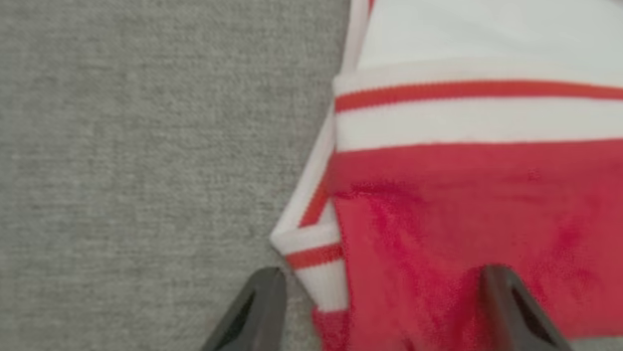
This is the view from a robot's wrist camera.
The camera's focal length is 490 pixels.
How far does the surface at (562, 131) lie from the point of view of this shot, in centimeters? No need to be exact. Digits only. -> 10
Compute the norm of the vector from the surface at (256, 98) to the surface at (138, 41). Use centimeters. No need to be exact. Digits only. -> 3
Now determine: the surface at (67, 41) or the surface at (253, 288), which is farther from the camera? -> surface at (67, 41)
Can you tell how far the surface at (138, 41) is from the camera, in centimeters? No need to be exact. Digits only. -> 12
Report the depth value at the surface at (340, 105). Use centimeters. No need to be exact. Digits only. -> 10
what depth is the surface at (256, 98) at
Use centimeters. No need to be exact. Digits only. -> 12
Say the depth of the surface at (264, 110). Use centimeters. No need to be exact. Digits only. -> 12
